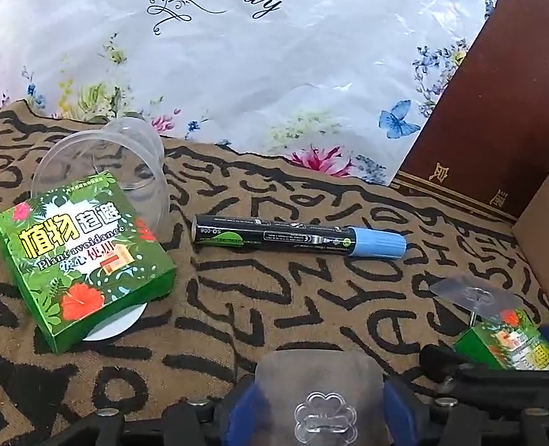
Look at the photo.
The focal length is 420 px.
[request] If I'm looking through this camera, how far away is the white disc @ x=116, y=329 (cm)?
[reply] 16 cm
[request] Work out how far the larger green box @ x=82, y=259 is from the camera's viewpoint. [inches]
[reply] 6 in
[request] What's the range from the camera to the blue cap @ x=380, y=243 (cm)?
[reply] 25 cm
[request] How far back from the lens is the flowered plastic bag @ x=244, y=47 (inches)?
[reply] 12 in
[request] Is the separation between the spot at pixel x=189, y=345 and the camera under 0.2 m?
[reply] Yes
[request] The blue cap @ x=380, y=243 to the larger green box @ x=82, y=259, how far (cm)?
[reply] 17 cm
